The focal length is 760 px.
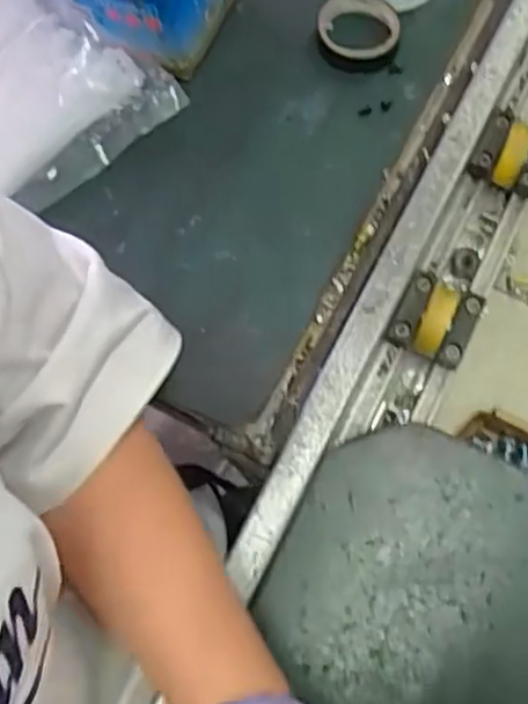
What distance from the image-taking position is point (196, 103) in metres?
0.52

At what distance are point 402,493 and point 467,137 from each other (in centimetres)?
24.4

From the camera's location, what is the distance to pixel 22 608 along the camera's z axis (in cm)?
30.3

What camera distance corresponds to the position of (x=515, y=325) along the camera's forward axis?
544 millimetres

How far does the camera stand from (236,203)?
0.50 metres

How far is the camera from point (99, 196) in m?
0.50

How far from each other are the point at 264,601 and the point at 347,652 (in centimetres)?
5.2

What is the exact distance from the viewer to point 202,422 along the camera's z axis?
467 mm

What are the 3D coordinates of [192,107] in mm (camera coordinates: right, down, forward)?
(-49, -169, 519)

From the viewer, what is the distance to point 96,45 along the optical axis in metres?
0.51

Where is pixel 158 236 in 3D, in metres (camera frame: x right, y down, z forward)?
(-0.067, -0.075, 0.496)

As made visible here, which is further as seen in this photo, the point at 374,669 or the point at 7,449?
the point at 374,669

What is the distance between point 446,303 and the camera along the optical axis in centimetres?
49.7

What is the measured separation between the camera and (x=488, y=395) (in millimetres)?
525

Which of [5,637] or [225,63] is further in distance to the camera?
[225,63]

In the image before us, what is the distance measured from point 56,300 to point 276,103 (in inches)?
9.25

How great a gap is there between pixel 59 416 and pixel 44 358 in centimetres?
2.6

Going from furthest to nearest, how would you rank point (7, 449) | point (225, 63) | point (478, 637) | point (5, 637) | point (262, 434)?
point (225, 63)
point (262, 434)
point (478, 637)
point (7, 449)
point (5, 637)

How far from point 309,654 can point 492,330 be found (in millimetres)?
250

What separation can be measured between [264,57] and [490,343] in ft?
0.86

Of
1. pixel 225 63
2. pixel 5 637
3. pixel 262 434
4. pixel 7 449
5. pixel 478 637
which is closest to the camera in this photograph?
pixel 5 637

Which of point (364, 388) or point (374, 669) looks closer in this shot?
point (374, 669)

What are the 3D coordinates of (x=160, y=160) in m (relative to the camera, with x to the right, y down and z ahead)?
(-0.069, -0.129, 0.512)
